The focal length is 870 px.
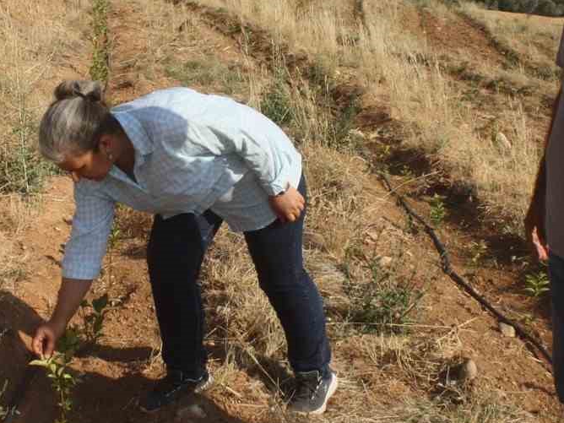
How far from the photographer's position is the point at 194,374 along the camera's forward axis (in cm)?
357

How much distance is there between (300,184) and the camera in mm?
3320

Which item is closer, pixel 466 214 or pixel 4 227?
pixel 4 227

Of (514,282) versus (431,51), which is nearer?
(514,282)

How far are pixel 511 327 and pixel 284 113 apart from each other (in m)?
3.39

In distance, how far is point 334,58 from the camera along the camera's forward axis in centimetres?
1098

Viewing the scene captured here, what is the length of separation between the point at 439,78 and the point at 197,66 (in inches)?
105

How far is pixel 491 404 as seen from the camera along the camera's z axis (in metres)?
3.57

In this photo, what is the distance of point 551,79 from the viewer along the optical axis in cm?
1314

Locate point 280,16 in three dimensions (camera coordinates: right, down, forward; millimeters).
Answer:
(-30, -3103, 13741)

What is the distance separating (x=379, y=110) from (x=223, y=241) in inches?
163

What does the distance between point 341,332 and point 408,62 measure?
24.1ft

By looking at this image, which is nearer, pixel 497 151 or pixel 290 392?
pixel 290 392

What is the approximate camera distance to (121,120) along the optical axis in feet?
9.26

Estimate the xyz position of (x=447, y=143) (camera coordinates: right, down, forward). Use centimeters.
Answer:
(137, -57, 731)

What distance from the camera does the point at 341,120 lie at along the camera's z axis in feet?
25.2

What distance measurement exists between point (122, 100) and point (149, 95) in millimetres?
5184

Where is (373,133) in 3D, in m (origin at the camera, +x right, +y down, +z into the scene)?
(0.85, -0.73, 8.16)

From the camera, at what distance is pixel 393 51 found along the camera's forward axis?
11.7m

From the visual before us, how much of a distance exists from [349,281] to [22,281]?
1.73 m

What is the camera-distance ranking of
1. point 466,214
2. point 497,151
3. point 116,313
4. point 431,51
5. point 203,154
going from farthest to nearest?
1. point 431,51
2. point 497,151
3. point 466,214
4. point 116,313
5. point 203,154

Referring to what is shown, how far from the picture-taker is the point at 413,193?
22.2 ft

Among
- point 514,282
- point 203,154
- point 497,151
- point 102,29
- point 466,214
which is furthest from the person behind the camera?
point 102,29
